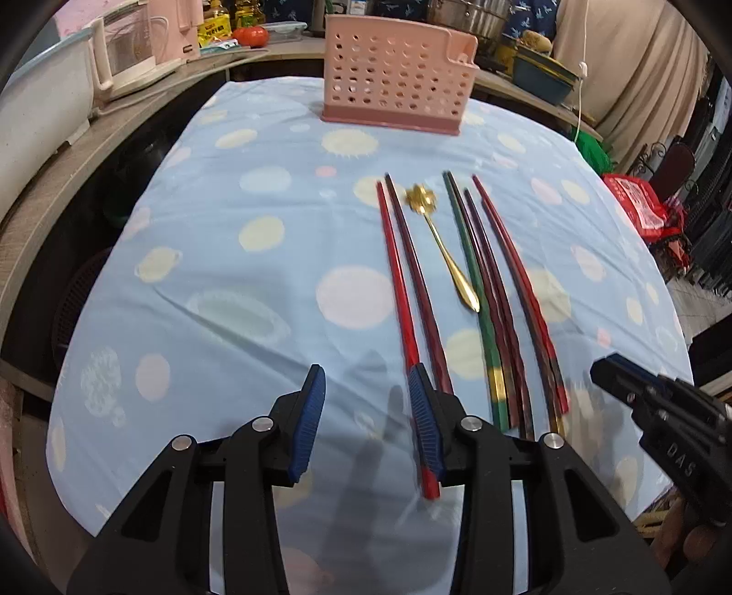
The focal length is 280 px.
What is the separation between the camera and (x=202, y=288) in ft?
0.546

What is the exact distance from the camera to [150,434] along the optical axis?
4.46 inches

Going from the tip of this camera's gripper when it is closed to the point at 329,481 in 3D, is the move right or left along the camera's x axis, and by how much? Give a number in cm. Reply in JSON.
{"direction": "left", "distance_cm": 1.8}

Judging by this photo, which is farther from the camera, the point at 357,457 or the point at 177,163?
the point at 177,163

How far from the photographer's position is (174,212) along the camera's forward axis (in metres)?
0.201

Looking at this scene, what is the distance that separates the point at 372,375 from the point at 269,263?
0.100m

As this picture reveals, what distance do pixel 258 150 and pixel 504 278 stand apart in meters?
0.270

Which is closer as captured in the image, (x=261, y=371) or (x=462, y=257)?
(x=261, y=371)

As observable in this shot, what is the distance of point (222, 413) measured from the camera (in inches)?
5.09

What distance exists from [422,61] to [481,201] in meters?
0.181

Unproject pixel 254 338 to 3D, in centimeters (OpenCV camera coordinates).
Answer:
(-6.5, 2.4, 15.4)

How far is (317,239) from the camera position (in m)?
0.197

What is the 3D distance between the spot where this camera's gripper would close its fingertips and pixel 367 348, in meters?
0.029

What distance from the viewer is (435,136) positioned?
1.003 feet

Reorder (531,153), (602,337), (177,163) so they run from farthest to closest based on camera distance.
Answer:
(531,153) → (177,163) → (602,337)

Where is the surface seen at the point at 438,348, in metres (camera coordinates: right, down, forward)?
(0.042, 0.030, 0.159)

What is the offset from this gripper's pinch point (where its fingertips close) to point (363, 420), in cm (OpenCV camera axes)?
(-0.2, 3.0, 0.7)

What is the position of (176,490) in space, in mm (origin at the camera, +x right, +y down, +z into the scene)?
(-46, 47, 44)

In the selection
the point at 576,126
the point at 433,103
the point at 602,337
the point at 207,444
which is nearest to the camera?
the point at 207,444

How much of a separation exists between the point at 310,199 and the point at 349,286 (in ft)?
0.298

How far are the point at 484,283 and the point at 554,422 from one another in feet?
0.364

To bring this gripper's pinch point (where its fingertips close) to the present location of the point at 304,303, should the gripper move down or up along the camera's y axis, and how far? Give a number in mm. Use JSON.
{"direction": "up", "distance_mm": 31}

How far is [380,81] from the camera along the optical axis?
256 mm

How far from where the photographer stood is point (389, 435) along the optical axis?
0.135m

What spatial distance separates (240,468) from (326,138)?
0.311m

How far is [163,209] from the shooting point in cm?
20.3
